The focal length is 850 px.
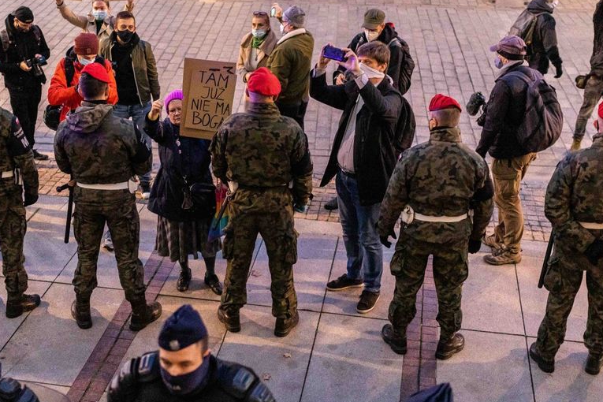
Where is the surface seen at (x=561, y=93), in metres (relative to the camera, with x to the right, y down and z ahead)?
(3.45, -1.44, 11.48)

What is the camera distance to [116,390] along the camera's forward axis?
11.8 feet

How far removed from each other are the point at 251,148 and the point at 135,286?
1.46 meters

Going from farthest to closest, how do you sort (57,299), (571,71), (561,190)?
(571,71) → (57,299) → (561,190)

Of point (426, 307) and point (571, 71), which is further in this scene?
point (571, 71)

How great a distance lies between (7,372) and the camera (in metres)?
6.00

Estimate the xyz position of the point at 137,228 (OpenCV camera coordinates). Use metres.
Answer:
(-1.24, 0.21, 6.37)

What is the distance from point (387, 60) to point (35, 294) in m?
3.40

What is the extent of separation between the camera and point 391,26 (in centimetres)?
850

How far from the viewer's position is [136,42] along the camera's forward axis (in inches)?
330

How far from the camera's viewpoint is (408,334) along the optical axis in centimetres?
667

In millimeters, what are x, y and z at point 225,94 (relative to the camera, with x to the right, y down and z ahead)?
(-588, -824, 6548)

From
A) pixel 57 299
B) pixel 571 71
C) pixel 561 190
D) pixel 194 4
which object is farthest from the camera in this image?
pixel 194 4

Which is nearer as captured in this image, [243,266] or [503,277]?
[243,266]

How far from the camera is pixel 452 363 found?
6.33 m

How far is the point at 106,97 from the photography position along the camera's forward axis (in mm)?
6081

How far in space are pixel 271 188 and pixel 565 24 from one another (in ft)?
32.2

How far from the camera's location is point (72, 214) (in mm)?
7060

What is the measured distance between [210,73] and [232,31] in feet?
22.9

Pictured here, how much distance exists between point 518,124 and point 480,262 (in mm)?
1287

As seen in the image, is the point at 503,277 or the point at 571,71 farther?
the point at 571,71

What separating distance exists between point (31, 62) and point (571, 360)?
5824mm

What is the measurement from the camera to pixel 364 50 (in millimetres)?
6652
